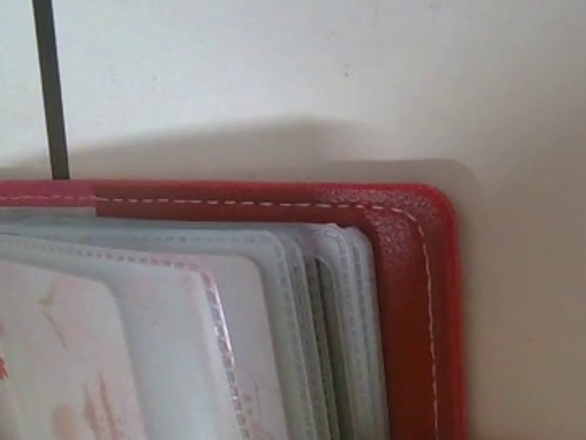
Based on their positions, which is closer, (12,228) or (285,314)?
(285,314)

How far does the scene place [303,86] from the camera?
8.7 cm

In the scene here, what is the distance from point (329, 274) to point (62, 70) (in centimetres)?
5.5

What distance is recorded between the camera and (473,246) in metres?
0.08

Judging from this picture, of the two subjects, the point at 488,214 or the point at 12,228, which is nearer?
the point at 488,214

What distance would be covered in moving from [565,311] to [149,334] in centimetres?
5.8

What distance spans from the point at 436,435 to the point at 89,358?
54 millimetres

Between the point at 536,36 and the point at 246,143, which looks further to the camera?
the point at 246,143

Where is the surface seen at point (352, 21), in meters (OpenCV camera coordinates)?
(0.008, -0.025, 0.081)

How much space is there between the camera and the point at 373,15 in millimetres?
80

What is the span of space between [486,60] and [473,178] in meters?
0.01

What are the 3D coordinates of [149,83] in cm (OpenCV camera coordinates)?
(-2.1, -2.0, 9.9)

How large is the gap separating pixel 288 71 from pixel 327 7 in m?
0.01

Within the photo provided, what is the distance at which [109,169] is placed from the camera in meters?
0.11

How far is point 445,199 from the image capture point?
0.267ft

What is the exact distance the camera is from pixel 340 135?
86mm

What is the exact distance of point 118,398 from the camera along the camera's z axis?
0.10 m

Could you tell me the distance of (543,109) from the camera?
7.3cm

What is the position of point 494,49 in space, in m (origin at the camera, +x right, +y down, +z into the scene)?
(0.024, -0.020, 0.074)

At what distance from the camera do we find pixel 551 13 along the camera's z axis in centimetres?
7.0

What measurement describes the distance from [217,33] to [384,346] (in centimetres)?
4.9
